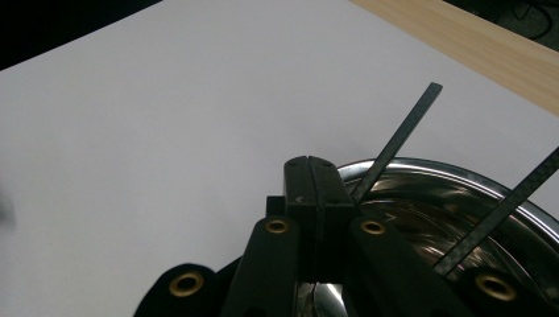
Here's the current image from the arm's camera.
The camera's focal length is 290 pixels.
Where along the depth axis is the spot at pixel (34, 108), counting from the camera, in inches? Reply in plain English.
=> From the viewpoint of this photo, the spot at pixel (34, 108) is 10.0 in away.
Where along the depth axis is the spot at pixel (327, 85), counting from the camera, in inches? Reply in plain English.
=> From the viewpoint of this photo, the spot at pixel (327, 85) is 9.1 in away.
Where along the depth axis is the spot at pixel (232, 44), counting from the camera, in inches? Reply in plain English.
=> From the viewpoint of this photo, the spot at pixel (232, 44) is 10.7 in away.
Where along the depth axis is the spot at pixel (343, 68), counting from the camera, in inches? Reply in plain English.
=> From the viewpoint of this photo, the spot at pixel (343, 68) is 9.5 in away.
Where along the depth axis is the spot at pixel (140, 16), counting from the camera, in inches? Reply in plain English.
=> From the viewpoint of this photo, the spot at pixel (140, 16) is 12.4 in away.
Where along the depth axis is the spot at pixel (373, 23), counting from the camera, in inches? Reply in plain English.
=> From the viewpoint of this photo, the spot at pixel (373, 23) is 10.6 in away.
